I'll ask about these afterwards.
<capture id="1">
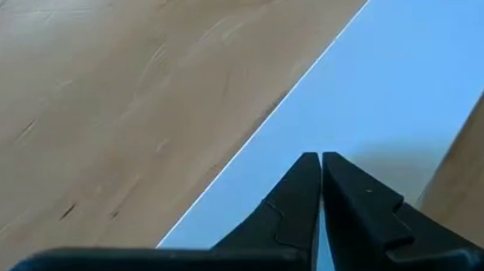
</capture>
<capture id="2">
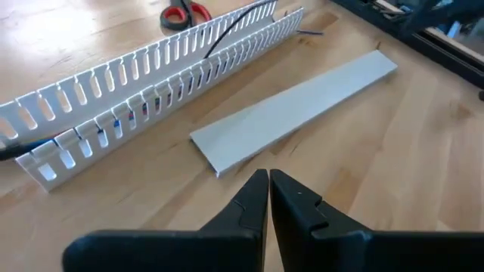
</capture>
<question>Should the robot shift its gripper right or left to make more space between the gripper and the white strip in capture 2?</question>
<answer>right</answer>
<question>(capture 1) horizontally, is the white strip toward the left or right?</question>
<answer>right</answer>
